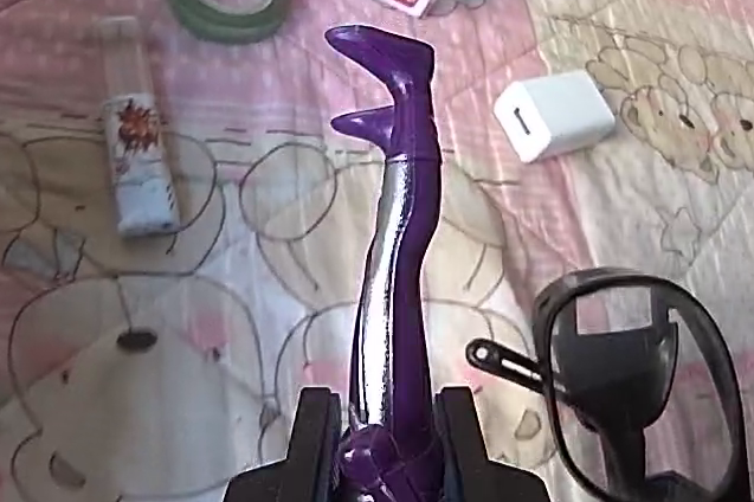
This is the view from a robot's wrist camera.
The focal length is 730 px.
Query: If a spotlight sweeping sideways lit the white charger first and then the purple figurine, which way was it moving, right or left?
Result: left
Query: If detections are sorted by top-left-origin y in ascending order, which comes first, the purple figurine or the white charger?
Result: the white charger
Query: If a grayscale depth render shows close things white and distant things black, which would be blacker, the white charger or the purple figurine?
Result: the white charger
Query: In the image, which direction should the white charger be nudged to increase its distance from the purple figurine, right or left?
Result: right
